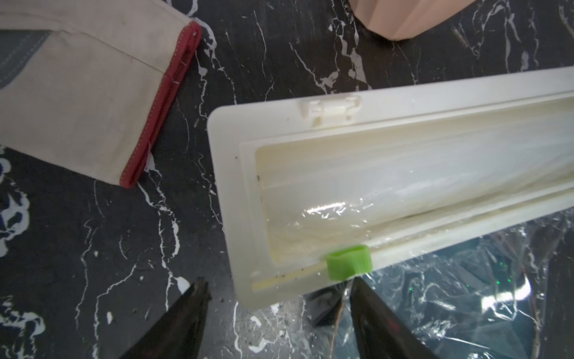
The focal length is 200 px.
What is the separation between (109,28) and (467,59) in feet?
1.088

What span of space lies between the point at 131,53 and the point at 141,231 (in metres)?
0.122

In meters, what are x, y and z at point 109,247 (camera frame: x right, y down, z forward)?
(-0.128, 0.050, 0.150)

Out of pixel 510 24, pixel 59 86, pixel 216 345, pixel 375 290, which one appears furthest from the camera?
pixel 510 24

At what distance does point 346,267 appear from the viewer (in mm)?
99

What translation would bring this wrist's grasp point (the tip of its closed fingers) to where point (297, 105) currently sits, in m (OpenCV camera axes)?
(0.008, -0.082, 0.002)

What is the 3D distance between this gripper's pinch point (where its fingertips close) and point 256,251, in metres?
0.021

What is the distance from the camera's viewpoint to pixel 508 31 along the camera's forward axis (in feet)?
0.749

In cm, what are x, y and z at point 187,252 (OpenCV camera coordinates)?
(-7.4, 5.7, 16.0)

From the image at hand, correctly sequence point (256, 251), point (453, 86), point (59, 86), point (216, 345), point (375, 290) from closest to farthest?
1. point (256, 251)
2. point (453, 86)
3. point (59, 86)
4. point (216, 345)
5. point (375, 290)

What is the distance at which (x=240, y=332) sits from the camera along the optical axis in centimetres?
16.8

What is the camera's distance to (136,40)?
0.144m

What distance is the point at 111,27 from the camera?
0.462 feet

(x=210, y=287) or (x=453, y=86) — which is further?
(x=210, y=287)

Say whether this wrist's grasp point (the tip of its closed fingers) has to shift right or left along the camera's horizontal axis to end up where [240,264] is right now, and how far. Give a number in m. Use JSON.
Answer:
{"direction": "left", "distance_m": 0.019}

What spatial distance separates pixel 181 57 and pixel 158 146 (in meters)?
0.065

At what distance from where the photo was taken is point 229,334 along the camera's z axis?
16.6cm

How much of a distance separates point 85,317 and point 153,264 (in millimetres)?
56

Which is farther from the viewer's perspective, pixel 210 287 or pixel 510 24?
pixel 510 24

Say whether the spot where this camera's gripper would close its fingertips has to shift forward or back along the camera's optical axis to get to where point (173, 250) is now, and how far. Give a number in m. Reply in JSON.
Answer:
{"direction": "forward", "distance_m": 0.063}

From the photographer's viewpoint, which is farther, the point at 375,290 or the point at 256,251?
the point at 375,290

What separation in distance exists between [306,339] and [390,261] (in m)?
0.122

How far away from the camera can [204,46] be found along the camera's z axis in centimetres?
16.3

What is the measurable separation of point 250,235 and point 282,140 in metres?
0.045

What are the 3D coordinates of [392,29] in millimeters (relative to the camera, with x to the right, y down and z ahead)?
(98, -120, 175)

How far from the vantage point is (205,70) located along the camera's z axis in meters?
0.163

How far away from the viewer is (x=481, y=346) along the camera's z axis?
0.716 feet
